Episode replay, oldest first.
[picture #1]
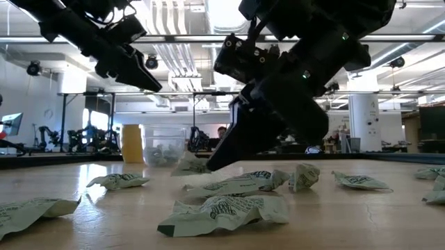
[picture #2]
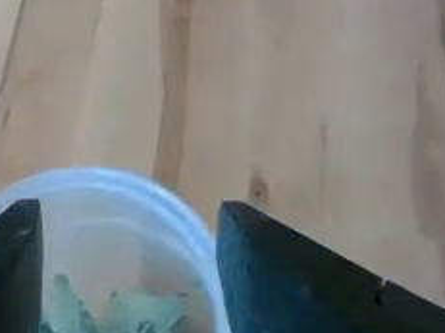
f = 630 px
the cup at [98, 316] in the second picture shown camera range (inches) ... 10.2
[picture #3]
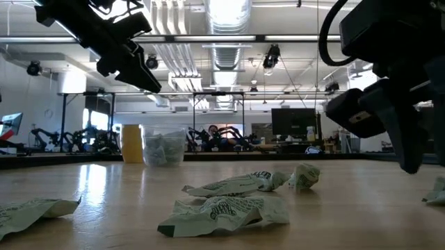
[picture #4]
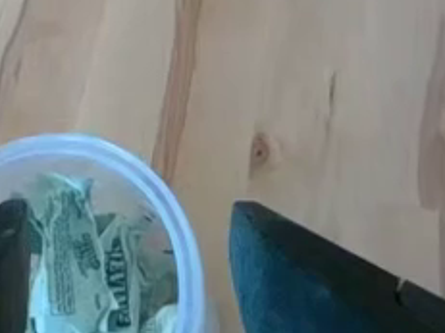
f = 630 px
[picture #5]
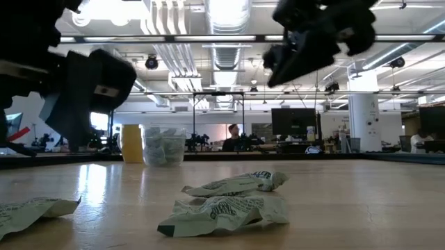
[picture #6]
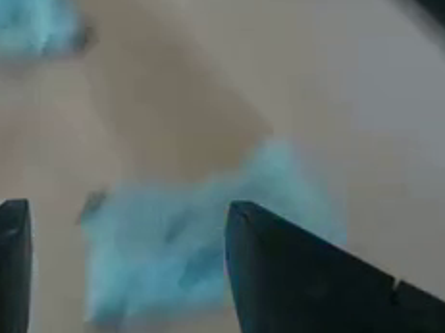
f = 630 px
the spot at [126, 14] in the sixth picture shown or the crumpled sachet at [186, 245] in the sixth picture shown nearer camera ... crumpled sachet at [186, 245] in the sixth picture shown
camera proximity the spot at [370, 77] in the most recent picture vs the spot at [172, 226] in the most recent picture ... spot at [172, 226] in the most recent picture
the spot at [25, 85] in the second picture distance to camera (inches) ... 13.3
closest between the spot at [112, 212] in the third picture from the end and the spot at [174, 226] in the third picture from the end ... spot at [174, 226] in the third picture from the end
